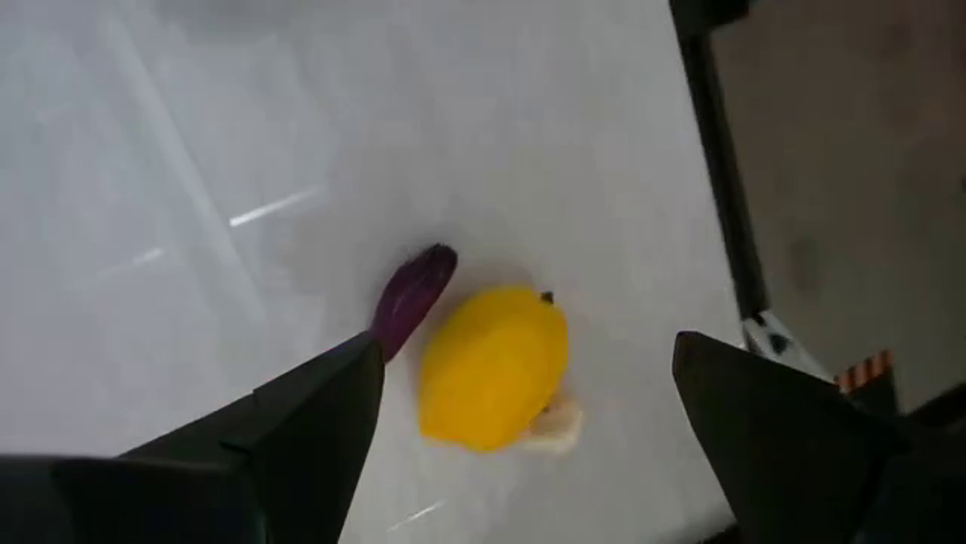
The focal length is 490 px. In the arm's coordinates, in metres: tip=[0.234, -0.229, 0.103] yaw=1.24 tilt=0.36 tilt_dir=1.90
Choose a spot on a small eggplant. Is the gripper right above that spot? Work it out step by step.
Small eggplant: pixel (420, 278)
Going straight down, the gripper lands at: (452, 301)
Error right in the picture: about -0.013 m
Error up in the picture: about 0.009 m
Picture right, in the arm's axes = (cos(yaw), sin(yaw)) = (cos(1.24), sin(1.24)) = (0.325, 0.946)
Picture up, in the arm's axes = (-sin(yaw), cos(yaw)) = (-0.946, 0.325)
Move = error right * picture right + error up * picture up = -0.013 * (0.325, 0.946) + 0.009 * (-0.946, 0.325) = (-0.013, -0.009) m
New position = tip + move = (0.234, -0.229) + (-0.013, -0.009) = (0.221, -0.238) m
Length of the move = sqrt((-0.013)^2 + (-0.009)^2) = 0.016 m
Lined up (within 0.02 m)? 0.016 < 0.02, so yes
